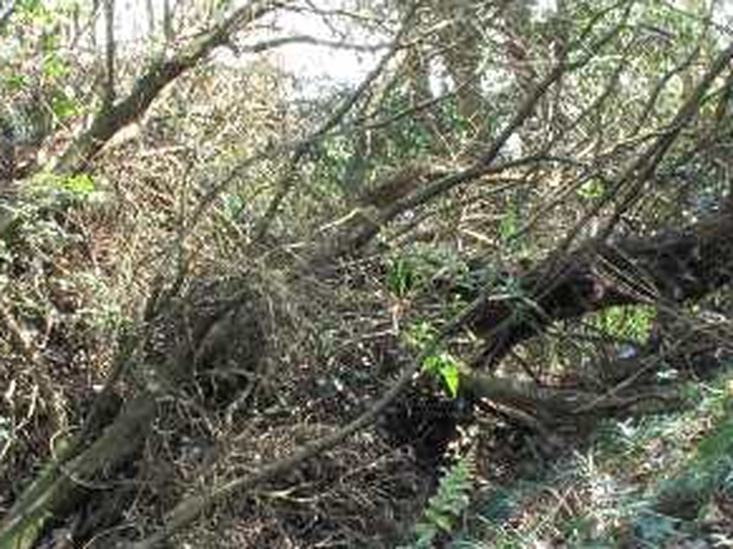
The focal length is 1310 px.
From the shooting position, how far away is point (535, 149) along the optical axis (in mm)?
8560

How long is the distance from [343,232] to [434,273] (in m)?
0.63

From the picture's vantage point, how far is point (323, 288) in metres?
7.76

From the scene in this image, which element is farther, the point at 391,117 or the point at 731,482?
the point at 391,117

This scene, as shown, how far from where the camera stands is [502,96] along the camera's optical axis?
30.7 ft

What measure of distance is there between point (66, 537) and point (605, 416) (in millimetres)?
3150

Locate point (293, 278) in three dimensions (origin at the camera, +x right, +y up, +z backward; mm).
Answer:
(-429, -27, -7705)

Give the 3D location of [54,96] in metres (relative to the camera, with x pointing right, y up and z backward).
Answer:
(-2.11, 1.19, -8.91)

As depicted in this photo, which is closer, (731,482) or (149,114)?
(731,482)

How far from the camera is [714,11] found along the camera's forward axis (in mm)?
9667

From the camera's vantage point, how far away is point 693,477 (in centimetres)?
564

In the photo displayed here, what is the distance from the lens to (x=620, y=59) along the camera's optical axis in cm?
881

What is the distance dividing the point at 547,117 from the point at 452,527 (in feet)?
9.91

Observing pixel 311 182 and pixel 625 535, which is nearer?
pixel 625 535

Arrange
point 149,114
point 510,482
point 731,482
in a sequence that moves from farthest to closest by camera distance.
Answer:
point 149,114, point 510,482, point 731,482

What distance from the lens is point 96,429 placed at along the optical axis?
7709 mm

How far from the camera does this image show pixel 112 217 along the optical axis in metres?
8.69

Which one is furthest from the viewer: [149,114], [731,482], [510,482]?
[149,114]

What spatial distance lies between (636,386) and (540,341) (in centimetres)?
87

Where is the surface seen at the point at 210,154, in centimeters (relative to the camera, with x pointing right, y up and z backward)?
(-104, 78, -878)

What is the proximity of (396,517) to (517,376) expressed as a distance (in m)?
1.18

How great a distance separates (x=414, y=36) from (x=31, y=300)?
3080mm

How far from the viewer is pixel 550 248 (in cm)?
818
